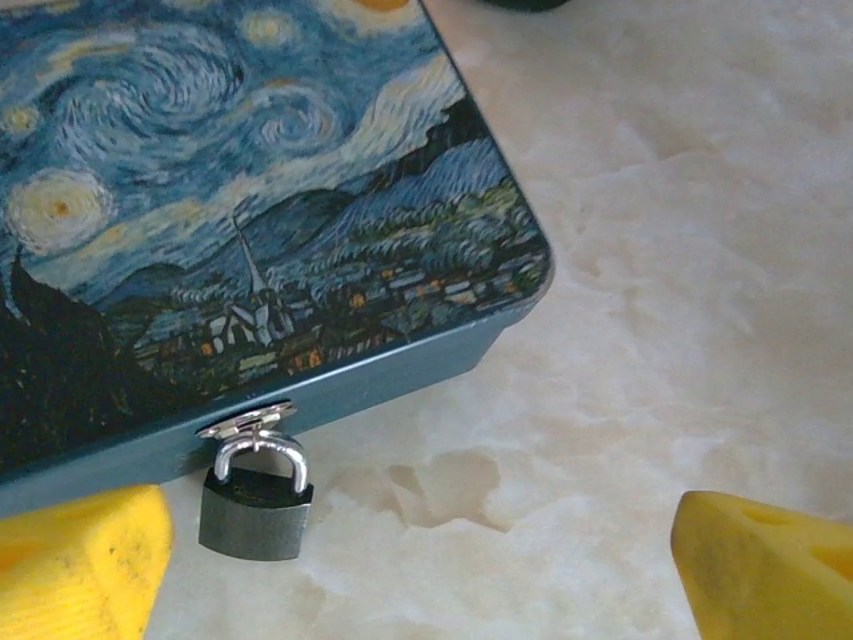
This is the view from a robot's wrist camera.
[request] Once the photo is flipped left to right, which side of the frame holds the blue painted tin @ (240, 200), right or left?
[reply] Right.
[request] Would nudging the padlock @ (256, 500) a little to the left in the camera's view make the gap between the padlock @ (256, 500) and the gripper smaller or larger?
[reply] Larger.
